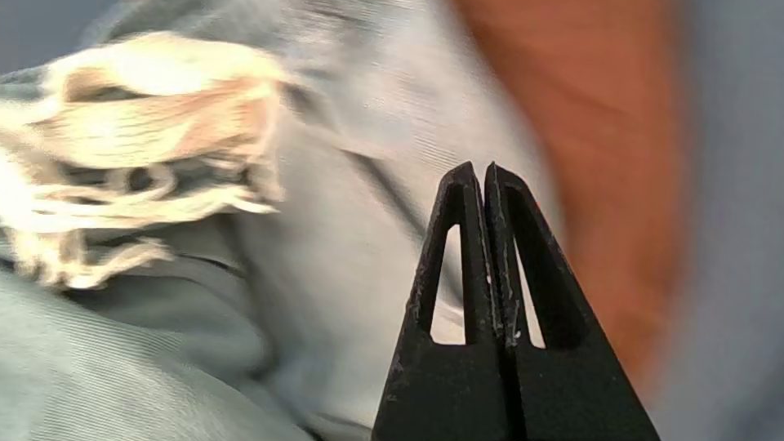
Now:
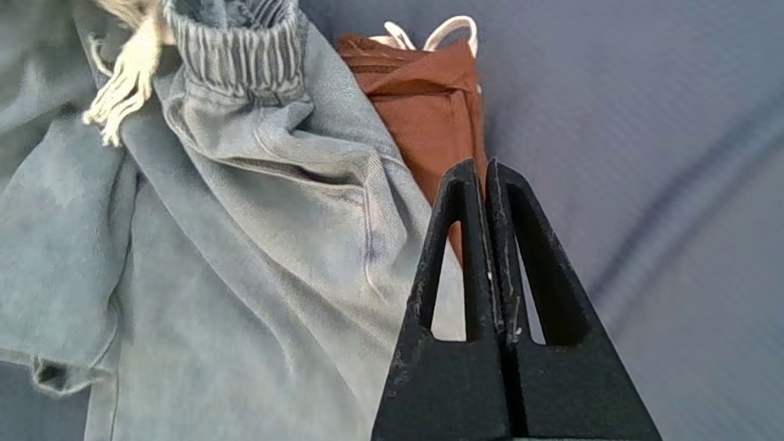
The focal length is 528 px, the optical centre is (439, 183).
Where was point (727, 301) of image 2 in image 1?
out of view
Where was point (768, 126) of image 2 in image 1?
out of view
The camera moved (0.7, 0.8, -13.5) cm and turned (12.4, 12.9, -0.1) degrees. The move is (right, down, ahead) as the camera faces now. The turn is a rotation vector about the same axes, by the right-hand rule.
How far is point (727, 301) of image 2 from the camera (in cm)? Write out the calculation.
Same point in image 1: out of view, so can't triangulate
Depth by eye ≈ 28.2 cm
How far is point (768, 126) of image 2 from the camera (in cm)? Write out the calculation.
Same point in image 1: out of view, so can't triangulate
Depth by eye ≈ 28.6 cm
